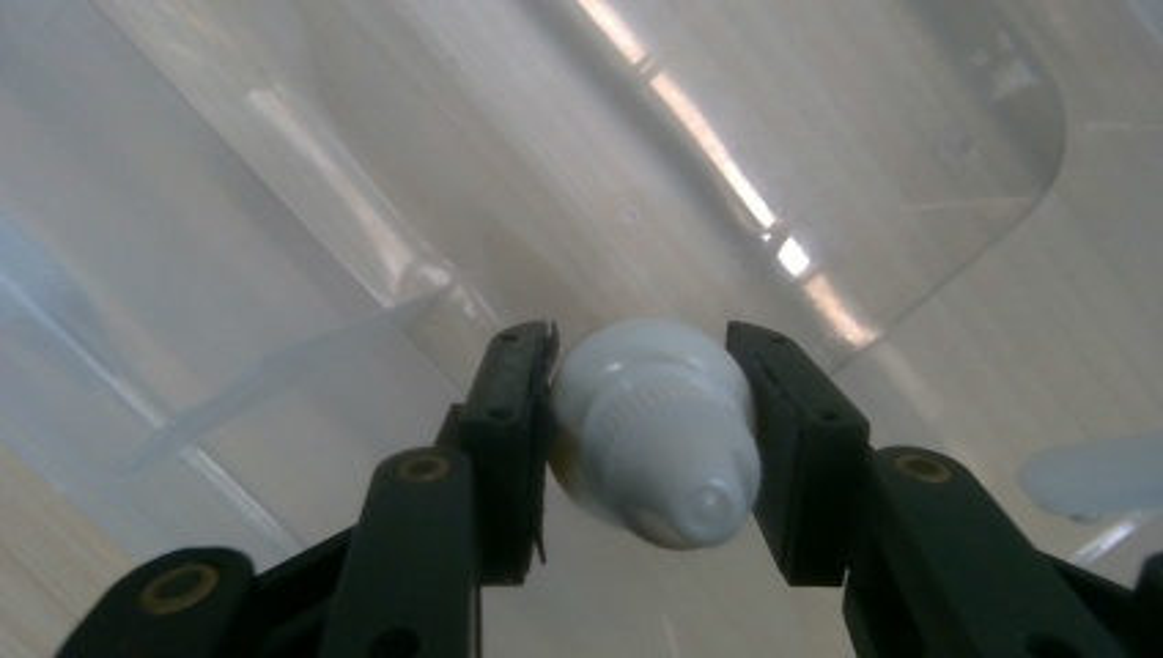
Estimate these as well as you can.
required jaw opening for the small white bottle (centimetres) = 2.7
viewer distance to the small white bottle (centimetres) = 7.2
